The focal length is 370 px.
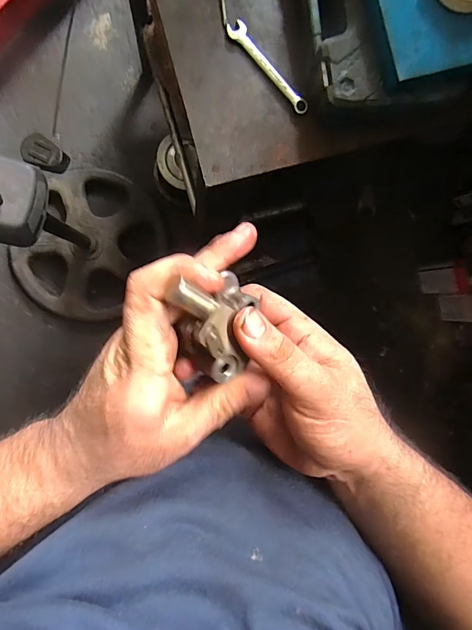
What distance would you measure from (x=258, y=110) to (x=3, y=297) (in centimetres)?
111.0

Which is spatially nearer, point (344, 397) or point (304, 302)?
point (344, 397)

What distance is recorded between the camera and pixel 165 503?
21.3 cm

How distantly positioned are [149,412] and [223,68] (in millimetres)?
495

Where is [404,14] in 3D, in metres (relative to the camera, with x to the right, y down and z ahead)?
(0.200, -0.357, 0.441)

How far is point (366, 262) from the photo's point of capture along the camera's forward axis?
1.233 meters

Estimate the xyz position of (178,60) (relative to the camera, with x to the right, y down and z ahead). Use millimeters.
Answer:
(-77, -337, 492)

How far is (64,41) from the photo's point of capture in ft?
3.951

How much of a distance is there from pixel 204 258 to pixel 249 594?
0.171 metres

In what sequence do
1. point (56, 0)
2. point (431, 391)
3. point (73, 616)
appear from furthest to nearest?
point (431, 391), point (56, 0), point (73, 616)

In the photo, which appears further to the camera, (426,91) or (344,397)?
(426,91)

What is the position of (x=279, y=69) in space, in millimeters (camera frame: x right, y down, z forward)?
(60, -333, 505)

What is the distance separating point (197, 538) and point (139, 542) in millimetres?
30

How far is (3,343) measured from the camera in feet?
4.239

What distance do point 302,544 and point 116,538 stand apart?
10.3 centimetres

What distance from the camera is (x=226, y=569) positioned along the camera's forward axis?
189 millimetres

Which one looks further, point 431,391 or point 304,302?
point 431,391

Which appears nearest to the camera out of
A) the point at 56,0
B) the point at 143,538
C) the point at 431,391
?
the point at 143,538

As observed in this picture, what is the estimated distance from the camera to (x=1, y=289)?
1.224m

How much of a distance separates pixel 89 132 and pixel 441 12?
1066mm

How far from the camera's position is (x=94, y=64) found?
3.983ft

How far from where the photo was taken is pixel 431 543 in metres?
0.220

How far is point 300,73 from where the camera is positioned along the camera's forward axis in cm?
51.2
